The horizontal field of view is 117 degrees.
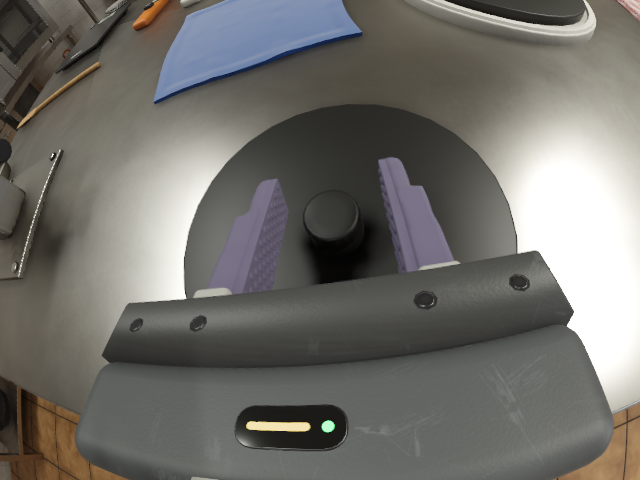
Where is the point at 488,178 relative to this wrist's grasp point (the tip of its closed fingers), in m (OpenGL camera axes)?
(0.091, 0.009, -0.008)

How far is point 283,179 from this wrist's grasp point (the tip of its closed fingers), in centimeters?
4.8

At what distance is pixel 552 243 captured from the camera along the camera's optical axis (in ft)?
0.483

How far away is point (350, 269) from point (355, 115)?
0.105 m

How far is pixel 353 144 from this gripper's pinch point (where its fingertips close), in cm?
5.1

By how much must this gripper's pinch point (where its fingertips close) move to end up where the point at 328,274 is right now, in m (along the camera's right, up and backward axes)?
(-0.001, -0.044, -0.008)

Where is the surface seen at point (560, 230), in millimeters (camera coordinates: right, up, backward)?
(143, 6, -148)

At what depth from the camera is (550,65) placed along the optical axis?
0.197m

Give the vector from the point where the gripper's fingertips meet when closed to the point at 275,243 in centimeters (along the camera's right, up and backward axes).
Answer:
(-2.4, -2.8, 2.2)

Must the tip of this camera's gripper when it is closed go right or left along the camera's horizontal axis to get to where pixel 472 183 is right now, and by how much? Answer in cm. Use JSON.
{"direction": "right", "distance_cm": 8.0}

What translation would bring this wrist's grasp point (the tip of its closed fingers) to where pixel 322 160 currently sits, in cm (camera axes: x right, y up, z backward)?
(-0.4, 2.2, -3.6)

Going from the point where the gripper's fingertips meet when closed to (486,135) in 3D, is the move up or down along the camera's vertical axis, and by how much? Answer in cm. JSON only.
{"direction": "up", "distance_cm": 4.4}

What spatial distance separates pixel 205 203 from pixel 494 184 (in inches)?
7.00

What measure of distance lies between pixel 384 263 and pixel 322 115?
0.367 ft

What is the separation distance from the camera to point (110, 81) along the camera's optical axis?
35.5 cm

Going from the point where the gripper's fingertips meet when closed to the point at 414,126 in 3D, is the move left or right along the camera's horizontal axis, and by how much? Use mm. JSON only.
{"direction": "right", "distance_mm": 54}

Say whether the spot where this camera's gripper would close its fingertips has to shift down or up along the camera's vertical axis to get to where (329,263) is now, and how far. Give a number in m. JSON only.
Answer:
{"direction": "down", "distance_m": 0.038}

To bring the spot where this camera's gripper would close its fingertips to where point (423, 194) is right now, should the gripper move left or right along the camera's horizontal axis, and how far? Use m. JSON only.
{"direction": "right", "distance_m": 0.032}

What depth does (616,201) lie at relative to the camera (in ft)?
0.470

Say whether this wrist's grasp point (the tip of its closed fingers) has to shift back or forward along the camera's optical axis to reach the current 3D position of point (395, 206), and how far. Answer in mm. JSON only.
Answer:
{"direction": "back", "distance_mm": 42}
